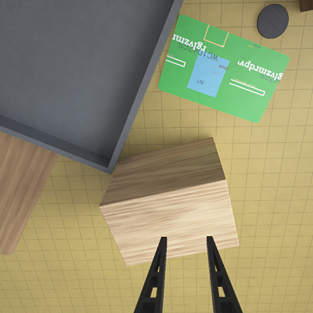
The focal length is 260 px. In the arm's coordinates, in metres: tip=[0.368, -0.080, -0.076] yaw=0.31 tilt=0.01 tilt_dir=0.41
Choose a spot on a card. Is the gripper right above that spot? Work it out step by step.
Card: at (221, 69)
Spot straight below the gripper: (186, 218)
Gap right in the picture: about 0.028 m
Gap up in the picture: about 0.080 m
Picture right, in the arm's axes = (cos(yaw), sin(yaw)) = (cos(0.31), sin(0.31)) = (0.952, 0.305)
Picture up, in the arm's axes = (-sin(yaw), cos(yaw)) = (-0.305, 0.952)
Move = gap right * picture right + gap up * picture up = 0.028 * (0.952, 0.305) + 0.080 * (-0.305, 0.952) = (0.002, 0.085) m
Goal = tip + move = (0.368, -0.080) + (0.002, 0.085) = (0.370, 0.005) m
Length of the move = sqrt(0.002^2 + 0.085^2) = 0.085 m
Lined up (within 0.02 m)? 0.085 >= 0.02, so no
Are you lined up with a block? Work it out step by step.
Block: at (169, 202)
Spot straight below the gripper: (186, 218)
Gap right in the picture: about -0.011 m
Gap up in the picture: about 0.013 m
Picture right, in the arm's axes = (cos(yaw), sin(yaw)) = (cos(0.31), sin(0.31)) = (0.952, 0.305)
Picture up, in the arm's axes = (-sin(yaw), cos(yaw)) = (-0.305, 0.952)
Move = gap right * picture right + gap up * picture up = -0.011 * (0.952, 0.305) + 0.013 * (-0.305, 0.952) = (-0.014, 0.009) m
Goal = tip + move = (0.368, -0.080) + (-0.014, 0.009) = (0.354, -0.071) m
Length of the move = sqrt((-0.014)^2 + 0.009^2) = 0.017 m
Lined up (within 0.02 m)? 0.017 < 0.02, so yes
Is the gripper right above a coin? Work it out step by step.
Coin: at (272, 21)
Spot straight below the gripper: (186, 218)
Gap right in the picture: about 0.061 m
Gap up in the picture: about 0.113 m
Picture right, in the arm's axes = (cos(yaw), sin(yaw)) = (cos(0.31), sin(0.31)) = (0.952, 0.305)
Picture up, in the arm's axes = (-sin(yaw), cos(yaw)) = (-0.305, 0.952)
Move = gap right * picture right + gap up * picture up = 0.061 * (0.952, 0.305) + 0.113 * (-0.305, 0.952) = (0.024, 0.126) m
Goal = tip + move = (0.368, -0.080) + (0.024, 0.126) = (0.392, 0.046) m
Length of the move = sqrt(0.024^2 + 0.126^2) = 0.128 m
Lined up (within 0.02 m)? 0.128 >= 0.02, so no
